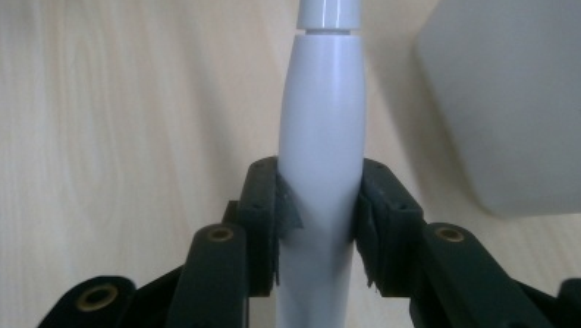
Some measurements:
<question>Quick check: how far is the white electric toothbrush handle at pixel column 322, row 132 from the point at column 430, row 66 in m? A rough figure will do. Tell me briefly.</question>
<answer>0.17 m or so.</answer>
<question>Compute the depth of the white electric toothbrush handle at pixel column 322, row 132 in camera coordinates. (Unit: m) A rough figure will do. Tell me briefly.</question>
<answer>About 0.08 m from the camera.</answer>
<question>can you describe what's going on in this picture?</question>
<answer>a black two-fingered gripper is closed around a smooth, pale, tapered handle above a light wood-grain surface. off to the right there's part of a blurry whitish-grey object with rounded corners.</answer>
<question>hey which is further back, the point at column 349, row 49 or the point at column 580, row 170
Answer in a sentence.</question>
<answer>That's the point at column 580, row 170.</answer>
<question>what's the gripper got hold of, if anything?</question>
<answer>a smooth white tapered handle</answer>
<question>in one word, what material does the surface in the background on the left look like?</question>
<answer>wood</answer>
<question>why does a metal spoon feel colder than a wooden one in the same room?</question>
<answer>metal conducts heat away from your hand faster than wood does.</answer>
